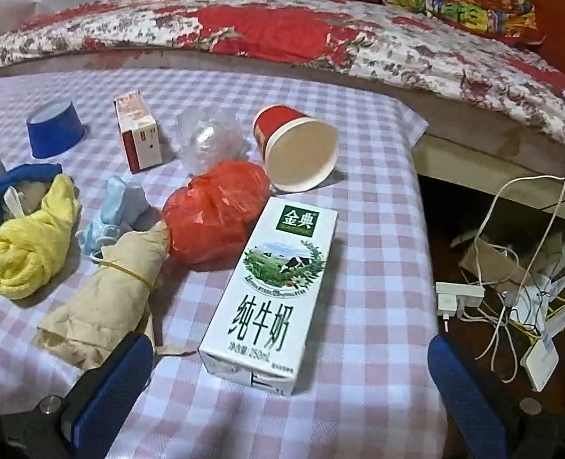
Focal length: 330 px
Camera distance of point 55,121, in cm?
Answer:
31.6 cm
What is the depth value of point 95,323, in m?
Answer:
0.165 m
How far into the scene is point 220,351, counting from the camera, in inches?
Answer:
6.2 in
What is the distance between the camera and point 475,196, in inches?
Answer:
33.1 in
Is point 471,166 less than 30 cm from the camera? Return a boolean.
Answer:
False
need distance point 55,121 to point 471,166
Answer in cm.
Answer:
72.6 cm
